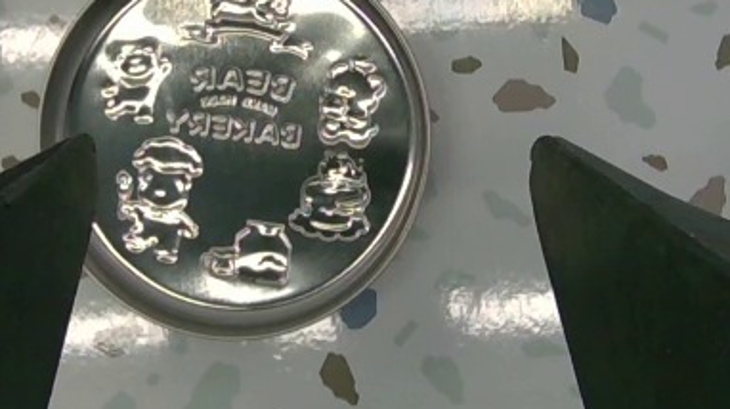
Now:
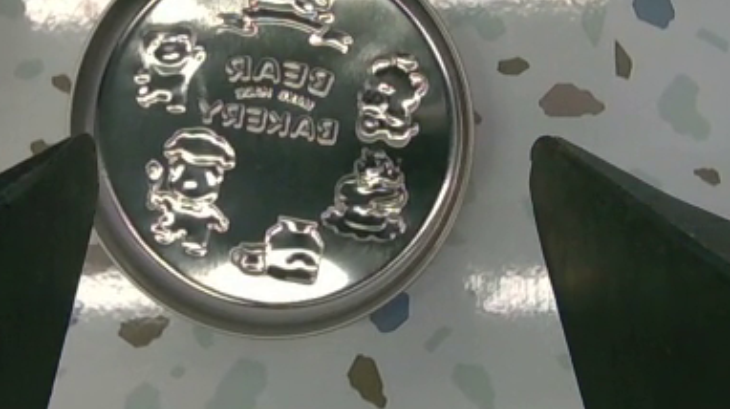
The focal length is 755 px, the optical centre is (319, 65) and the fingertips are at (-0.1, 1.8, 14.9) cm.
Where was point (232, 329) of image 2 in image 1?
[205, 332]
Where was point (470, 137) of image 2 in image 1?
[428, 135]
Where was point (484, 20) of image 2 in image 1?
[437, 22]
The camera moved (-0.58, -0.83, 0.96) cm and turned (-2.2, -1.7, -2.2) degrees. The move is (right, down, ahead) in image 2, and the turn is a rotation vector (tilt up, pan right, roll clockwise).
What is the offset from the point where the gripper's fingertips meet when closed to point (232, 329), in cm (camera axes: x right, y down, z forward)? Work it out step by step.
In image 1: (205, 332)
Lens distortion: small
With the camera's turn undone = (205, 332) rotated by (2.2, 1.7, 2.2) degrees = (220, 295)
Shift in y = 295 - 329 = -34 px
Pixels from centre = 295 - 65 = 230 px
Depth = (focal length * move down - pixels from centre * move ahead) / shift = (755 * (-0.83) - 230 * 0.96) / (-34) = (-626.65 - 220.8) / (-34) = -847.45 / (-34) = 24.9 cm
Right of the camera = (x - centre x) * depth / focal length = (232 - 319) * 24.9 / 755 = -2.9 cm
Down from the camera = (y - centre y) * depth / focal length = (329 - 65) * 24.9 / 755 = 8.7 cm
From the fingertips = (right, down, depth) - fingertips = (-2.9, 8.7, 24.9) - (-0.1, 1.8, 14.9) = (-2.8, 6.9, 10.0) cm
Between the fingers? no
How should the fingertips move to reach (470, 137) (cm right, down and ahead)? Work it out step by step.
In image 1: (428, 135)
Lens distortion: small
With the camera's turn undone = (428, 135) rotated by (2.2, 1.7, 2.2) degrees = (448, 111)
Shift in y = 111 - 137 = -26 px
Pixels from centre = 111 - 65 = 46 px
Depth = (focal length * move down - pixels from centre * move ahead) / shift = (755 * (-0.83) - 46 * 0.96) / (-26) = (-626.65 - 44.16) / (-26) = -670.81 / (-26) = 25.8 cm
Right of the camera = (x - centre x) * depth / focal length = (470 - 319) * 25.8 / 755 = 5.2 cm
Down from the camera = (y - centre y) * depth / focal length = (137 - 65) * 25.8 / 755 = 2.5 cm
From the fingertips = (right, down, depth) - fingertips = (5.2, 2.5, 25.8) - (-0.1, 1.8, 14.9) = (5.3, 0.7, 10.9) cm
Between the fingers? no
